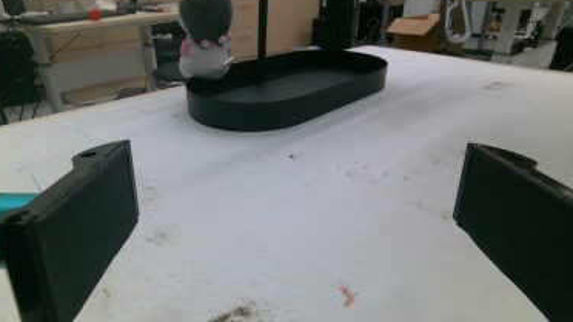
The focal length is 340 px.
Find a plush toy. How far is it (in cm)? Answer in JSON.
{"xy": [205, 5], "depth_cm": 34.0}
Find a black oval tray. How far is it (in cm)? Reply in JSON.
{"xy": [294, 85], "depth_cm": 46.8}
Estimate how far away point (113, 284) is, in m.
0.163
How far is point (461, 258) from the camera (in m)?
0.176
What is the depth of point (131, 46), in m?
2.123
